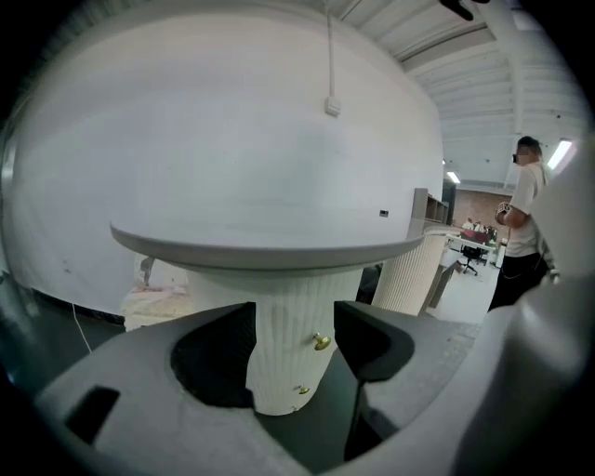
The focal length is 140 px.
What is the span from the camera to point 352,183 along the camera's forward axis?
79.0cm

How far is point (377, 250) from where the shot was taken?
0.216 feet

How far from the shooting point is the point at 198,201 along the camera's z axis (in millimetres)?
517

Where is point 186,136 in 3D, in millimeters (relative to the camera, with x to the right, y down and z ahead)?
(-470, -426, 426)

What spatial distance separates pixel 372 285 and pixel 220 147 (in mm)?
1180

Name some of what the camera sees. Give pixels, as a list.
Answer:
- drawer pedestal [288,344]

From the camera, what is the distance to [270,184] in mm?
618

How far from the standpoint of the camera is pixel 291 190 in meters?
0.662

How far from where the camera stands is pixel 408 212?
110.8cm

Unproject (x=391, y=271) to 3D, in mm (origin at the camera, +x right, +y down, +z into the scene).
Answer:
(498, 183, 647)

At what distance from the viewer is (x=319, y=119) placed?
620 mm

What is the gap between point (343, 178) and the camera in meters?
0.756

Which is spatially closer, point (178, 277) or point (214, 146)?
point (178, 277)

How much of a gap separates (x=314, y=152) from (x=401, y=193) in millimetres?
863

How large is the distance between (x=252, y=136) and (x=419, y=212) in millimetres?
1464

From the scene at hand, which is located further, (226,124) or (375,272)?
(375,272)

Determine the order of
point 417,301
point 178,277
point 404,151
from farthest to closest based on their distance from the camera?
point 404,151
point 417,301
point 178,277

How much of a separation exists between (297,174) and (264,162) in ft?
0.560
